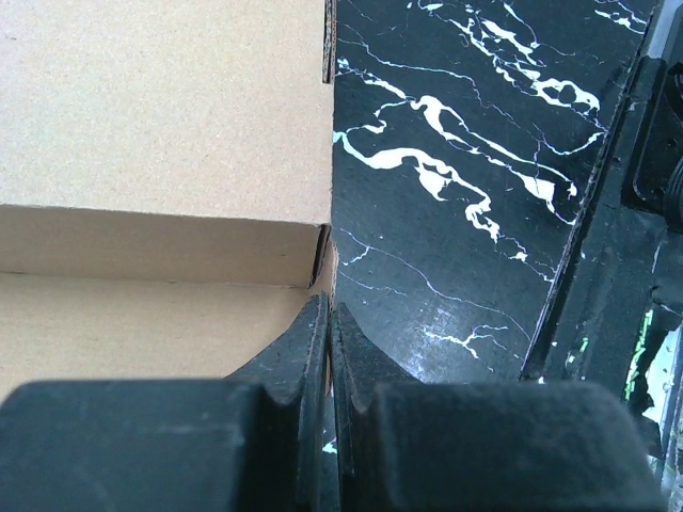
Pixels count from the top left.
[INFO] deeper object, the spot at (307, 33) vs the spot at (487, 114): spot at (487, 114)
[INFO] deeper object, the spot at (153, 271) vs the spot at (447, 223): spot at (447, 223)
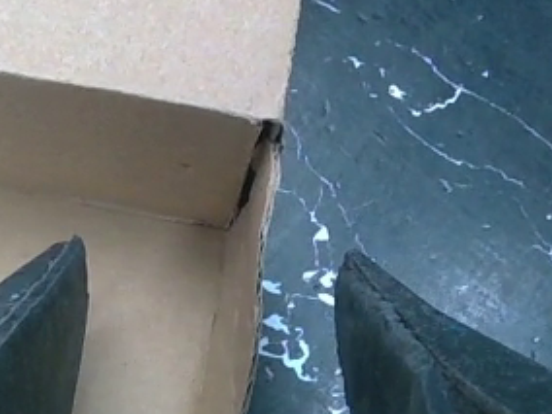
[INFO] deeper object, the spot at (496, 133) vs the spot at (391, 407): spot at (496, 133)
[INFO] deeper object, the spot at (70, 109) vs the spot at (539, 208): spot at (539, 208)
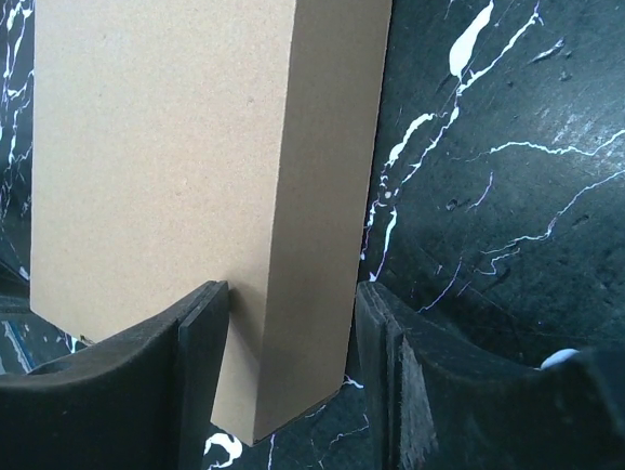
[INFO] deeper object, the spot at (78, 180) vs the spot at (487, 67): spot at (78, 180)
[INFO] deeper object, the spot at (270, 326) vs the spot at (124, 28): spot at (124, 28)
